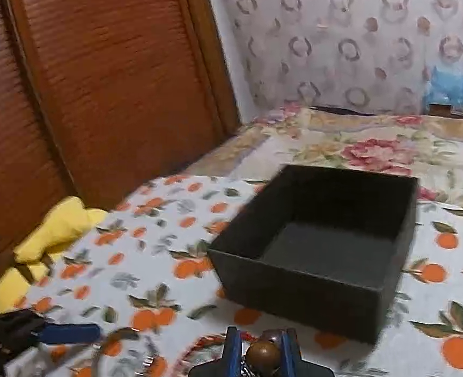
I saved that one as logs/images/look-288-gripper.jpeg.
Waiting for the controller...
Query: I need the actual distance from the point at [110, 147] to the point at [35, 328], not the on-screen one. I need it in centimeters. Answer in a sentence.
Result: The Euclidean distance from the point at [110, 147] to the point at [35, 328] measures 87.7 cm.
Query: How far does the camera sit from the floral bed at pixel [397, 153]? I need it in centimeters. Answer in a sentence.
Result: The floral bed at pixel [397, 153] sits 102.3 cm from the camera.
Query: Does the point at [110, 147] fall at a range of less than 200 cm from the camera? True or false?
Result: True.
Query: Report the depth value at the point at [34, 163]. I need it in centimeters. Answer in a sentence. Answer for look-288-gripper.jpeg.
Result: Relative to the camera, the point at [34, 163] sits at a depth of 84.4 cm.
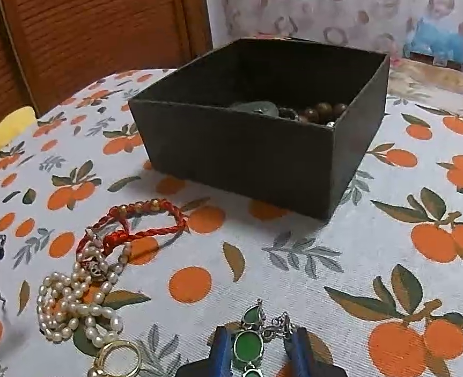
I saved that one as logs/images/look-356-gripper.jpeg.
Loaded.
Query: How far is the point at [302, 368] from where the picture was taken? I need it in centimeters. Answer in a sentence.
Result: The camera is separated from the point at [302, 368] by 8.9 cm.
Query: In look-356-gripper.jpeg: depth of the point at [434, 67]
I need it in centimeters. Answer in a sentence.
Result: Along the camera's viewing axis, the point at [434, 67] is 108.3 cm out.
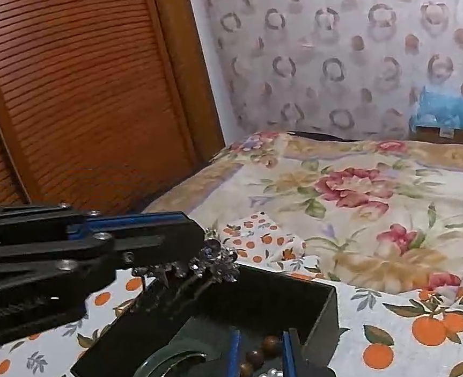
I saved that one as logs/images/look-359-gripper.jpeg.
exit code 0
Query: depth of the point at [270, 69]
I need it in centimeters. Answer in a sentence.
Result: The camera sees the point at [270, 69] at a depth of 207.8 cm.
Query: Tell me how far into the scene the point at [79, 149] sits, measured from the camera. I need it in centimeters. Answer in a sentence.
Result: Looking through the camera, the point at [79, 149] is about 97.8 cm away.
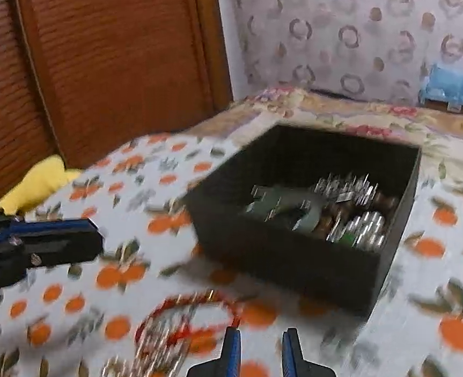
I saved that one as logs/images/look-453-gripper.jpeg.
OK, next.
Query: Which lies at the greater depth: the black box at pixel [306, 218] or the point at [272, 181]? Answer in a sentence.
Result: Between the black box at pixel [306, 218] and the point at [272, 181], the greater distance from the camera belongs to the point at [272, 181].
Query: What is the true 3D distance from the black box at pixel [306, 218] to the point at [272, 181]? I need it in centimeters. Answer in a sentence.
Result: distance from the black box at pixel [306, 218] to the point at [272, 181] is roughly 7.9 cm
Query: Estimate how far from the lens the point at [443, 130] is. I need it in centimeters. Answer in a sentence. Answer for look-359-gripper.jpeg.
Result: The distance from the camera to the point at [443, 130] is 148.1 cm.
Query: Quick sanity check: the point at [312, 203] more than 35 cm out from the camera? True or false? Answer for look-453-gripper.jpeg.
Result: False.
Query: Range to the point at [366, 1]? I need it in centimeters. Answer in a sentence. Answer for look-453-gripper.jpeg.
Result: Relative to the camera, the point at [366, 1] sits at a depth of 164.5 cm.
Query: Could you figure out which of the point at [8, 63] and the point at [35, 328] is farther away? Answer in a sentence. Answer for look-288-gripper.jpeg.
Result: Between the point at [8, 63] and the point at [35, 328], the greater distance from the camera belongs to the point at [8, 63].
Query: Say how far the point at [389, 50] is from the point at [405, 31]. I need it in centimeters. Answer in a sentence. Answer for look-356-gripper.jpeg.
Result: The vector from the point at [389, 50] to the point at [405, 31] has a length of 17.2 cm.
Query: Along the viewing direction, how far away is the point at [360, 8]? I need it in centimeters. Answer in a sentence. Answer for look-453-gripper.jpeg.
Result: The camera sees the point at [360, 8] at a depth of 168.5 cm.
